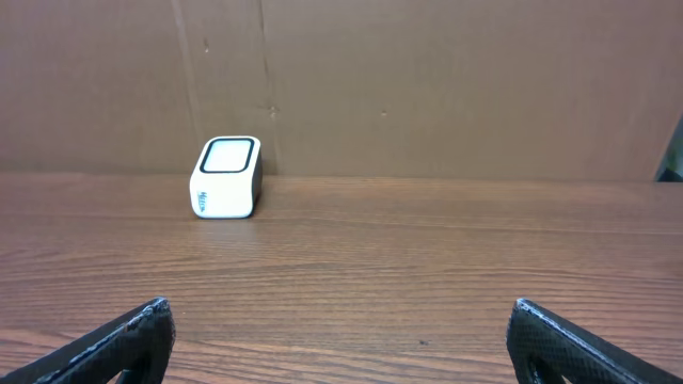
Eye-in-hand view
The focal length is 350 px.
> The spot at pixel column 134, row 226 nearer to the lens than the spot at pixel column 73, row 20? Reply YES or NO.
YES
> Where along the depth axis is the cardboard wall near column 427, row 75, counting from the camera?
That's 553 mm.
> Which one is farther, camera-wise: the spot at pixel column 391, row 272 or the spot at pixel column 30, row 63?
Farther: the spot at pixel column 30, row 63
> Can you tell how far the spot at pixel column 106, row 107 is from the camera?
628 mm.
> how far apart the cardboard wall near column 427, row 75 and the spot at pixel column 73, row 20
Just about 592 mm.
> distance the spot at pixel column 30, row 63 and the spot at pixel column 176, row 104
268 mm or so.
